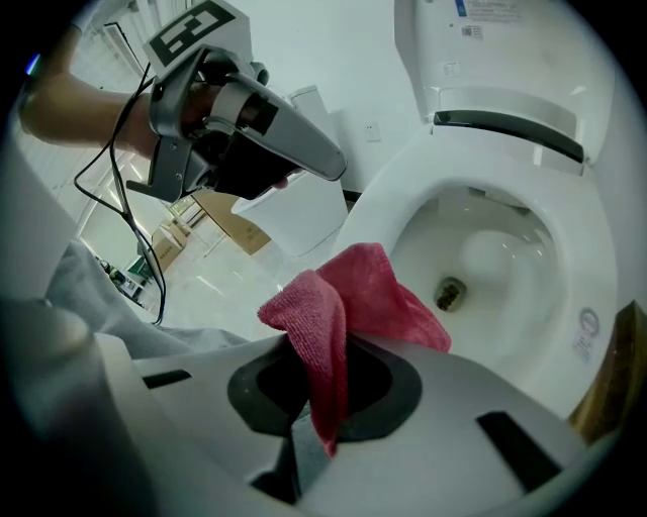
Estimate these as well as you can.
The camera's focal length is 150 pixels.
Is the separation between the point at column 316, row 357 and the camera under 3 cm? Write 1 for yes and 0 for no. 0
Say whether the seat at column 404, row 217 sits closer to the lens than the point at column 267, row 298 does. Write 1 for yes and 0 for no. 1
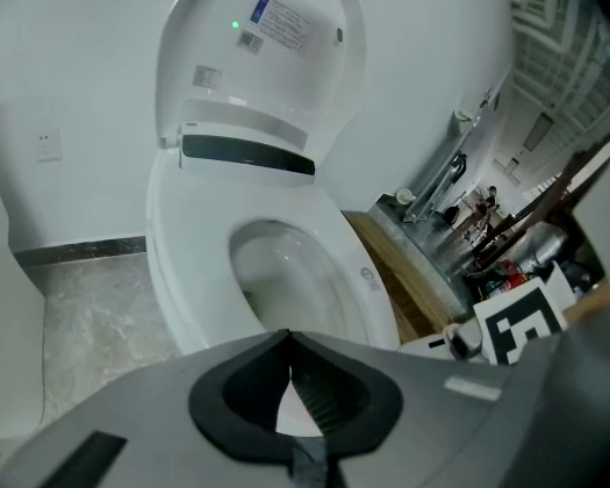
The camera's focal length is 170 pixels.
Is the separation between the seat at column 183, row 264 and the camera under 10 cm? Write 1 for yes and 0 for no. 0
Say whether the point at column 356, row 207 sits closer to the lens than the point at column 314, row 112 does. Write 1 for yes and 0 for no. 0
